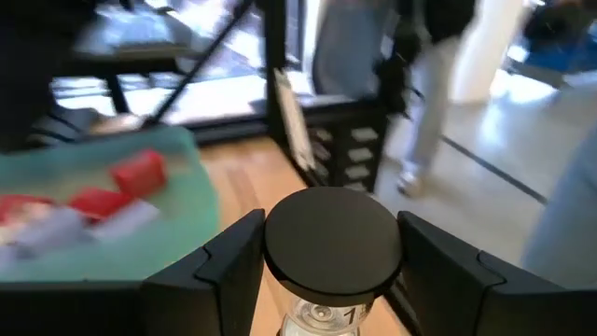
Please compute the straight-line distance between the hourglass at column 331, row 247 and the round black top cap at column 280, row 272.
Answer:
1.7 cm
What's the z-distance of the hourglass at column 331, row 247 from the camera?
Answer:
9.2 cm
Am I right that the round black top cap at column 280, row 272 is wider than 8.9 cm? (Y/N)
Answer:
N
